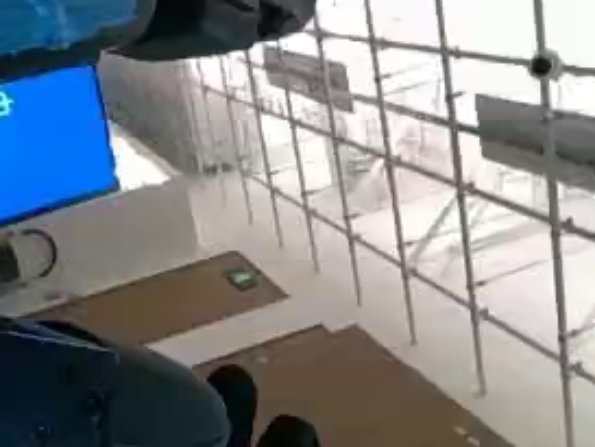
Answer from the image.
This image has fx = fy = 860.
[INFO] the point at (299, 325)/the point at (569, 70) farther from lens: the point at (299, 325)
[INFO] the point at (64, 140) depth: 134 centimeters
[INFO] the point at (585, 192) observed depth: 344 centimeters
[INFO] distance between the point at (569, 70) and the point at (506, 269): 104 centimeters
[INFO] distance to the point at (247, 171) minus distance to the point at (506, 269): 147 centimeters
[INFO] the point at (389, 284) depth: 443 centimeters
